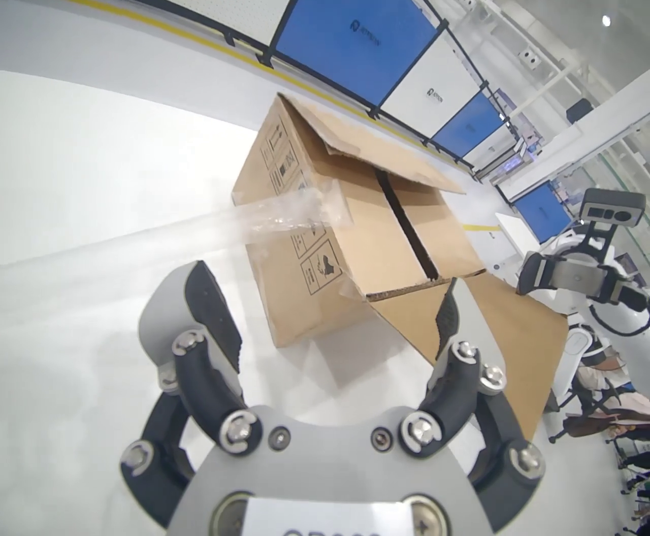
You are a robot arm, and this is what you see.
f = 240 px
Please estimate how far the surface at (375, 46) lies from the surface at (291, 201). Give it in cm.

291.3 centimetres

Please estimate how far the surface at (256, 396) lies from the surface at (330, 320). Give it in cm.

12.9 centimetres

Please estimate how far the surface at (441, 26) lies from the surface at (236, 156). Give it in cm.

305.7 centimetres

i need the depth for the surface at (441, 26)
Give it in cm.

218.4 centimetres

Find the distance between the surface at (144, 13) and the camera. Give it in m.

1.424 metres

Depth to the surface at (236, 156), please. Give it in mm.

409 millimetres

